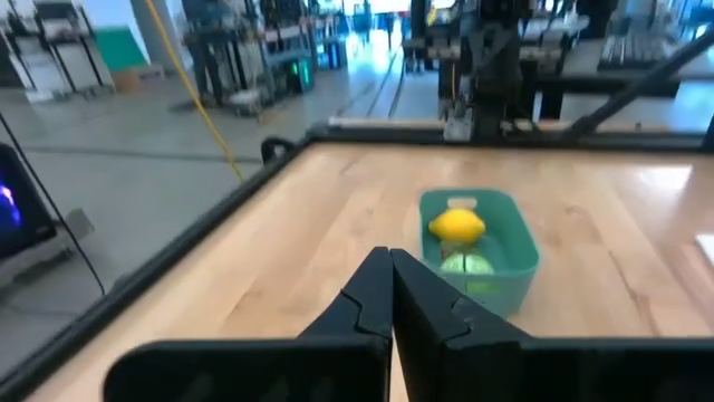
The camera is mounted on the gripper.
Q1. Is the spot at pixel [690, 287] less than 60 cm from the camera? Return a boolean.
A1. True

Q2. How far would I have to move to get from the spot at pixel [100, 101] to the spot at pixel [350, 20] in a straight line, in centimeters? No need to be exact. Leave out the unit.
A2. 376

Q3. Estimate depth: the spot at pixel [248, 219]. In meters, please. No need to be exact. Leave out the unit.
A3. 0.52

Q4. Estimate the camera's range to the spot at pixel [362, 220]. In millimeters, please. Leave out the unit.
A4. 493

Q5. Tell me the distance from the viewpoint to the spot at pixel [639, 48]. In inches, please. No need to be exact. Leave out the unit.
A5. 37

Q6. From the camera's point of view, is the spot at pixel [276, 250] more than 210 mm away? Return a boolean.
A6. True

